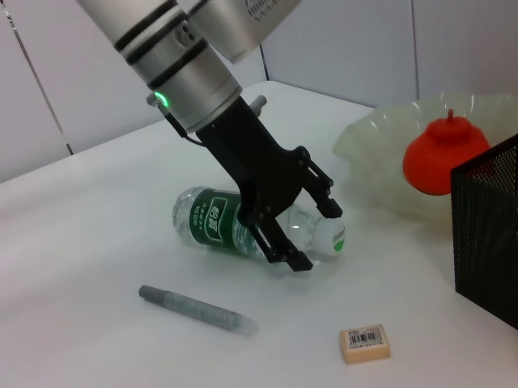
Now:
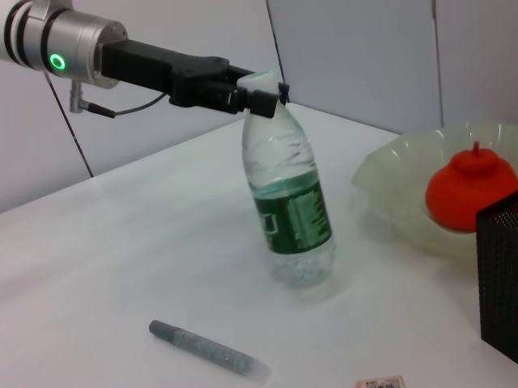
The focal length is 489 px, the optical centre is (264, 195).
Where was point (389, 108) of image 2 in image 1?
[367, 83]
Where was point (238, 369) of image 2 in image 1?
[227, 325]
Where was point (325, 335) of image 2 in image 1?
[310, 292]
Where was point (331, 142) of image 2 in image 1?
[311, 117]
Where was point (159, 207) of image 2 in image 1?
[142, 181]
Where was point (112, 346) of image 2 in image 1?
[103, 310]
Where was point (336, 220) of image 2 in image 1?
hidden
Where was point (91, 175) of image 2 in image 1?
[71, 153]
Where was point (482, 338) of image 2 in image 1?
[456, 290]
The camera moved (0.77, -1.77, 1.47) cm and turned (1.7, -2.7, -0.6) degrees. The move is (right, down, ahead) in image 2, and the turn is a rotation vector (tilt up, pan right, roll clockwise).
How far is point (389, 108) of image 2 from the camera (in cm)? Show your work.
In image 1: (367, 83)
Lens distortion: small
With the camera's turn undone = (367, 83) rotated by (-1.7, 2.7, 0.6) degrees = (392, 98)
Shift in y = 98 − 108 = -10 px
Pixels from centre = 98 − 195 = -97 px
Depth = (focal length × move down − pixels from centre × move ahead) / shift = (489 × (-1.77) − (-97) × 1.47) / (-10) = (-865.53 − (-142.59)) / (-10) = -722.94 / (-10) = 72.3 cm
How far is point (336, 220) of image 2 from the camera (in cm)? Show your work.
In image 1: hidden, so can't triangulate
Depth ≈ 55.6 cm
